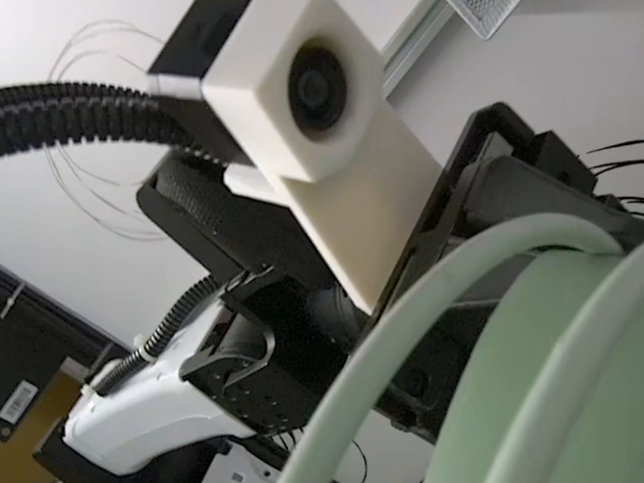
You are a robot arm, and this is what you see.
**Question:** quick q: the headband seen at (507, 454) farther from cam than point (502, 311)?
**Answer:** No.

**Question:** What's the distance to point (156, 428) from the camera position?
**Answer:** 43.1 centimetres from the camera.

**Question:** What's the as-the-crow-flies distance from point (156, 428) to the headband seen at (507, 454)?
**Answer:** My estimate is 38.7 centimetres.

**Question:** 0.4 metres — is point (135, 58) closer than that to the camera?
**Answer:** No.

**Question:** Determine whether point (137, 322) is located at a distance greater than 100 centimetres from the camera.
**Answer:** No.

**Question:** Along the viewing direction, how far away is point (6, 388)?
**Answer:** 92.9 centimetres.

